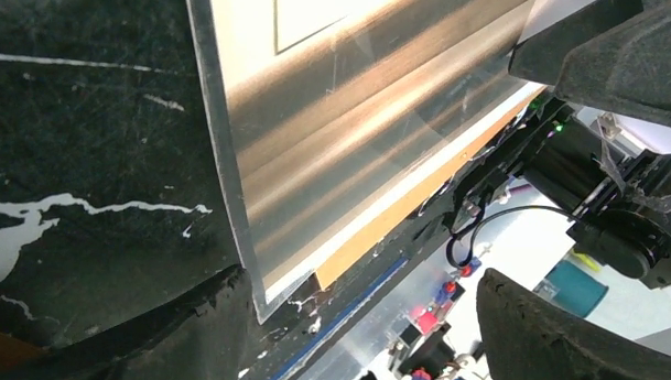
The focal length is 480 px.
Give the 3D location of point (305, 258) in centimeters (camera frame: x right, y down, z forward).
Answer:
(-1.1, 2.7, 19.0)

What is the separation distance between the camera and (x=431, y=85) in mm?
164

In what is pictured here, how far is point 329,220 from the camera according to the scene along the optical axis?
0.18 metres

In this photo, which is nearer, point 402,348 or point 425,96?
point 425,96

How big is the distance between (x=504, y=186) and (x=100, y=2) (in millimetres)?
363

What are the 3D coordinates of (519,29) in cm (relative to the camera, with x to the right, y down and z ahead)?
(7.3, -6.4, 18.7)

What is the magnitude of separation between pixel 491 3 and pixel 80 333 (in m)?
0.15

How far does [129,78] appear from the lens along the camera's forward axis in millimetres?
84

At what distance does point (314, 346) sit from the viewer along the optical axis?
33.1cm

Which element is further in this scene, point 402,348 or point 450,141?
point 402,348

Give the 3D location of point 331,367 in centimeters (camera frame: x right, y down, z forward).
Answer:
(-0.4, 17.7, 46.8)

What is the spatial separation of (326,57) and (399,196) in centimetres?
12.0

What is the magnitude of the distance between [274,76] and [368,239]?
0.468ft

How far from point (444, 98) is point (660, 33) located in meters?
0.08

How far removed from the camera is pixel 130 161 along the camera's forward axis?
97mm

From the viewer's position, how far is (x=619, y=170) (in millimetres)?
341

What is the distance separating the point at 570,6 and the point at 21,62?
0.22 meters

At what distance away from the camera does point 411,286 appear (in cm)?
47.4

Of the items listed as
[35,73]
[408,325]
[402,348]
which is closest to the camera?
[35,73]

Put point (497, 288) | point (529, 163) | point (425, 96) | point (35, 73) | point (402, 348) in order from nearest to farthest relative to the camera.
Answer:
point (35, 73) < point (497, 288) < point (425, 96) < point (529, 163) < point (402, 348)

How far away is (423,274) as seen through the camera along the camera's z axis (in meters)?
0.48

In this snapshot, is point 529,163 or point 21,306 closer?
point 21,306

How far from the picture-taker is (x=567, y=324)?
90 mm
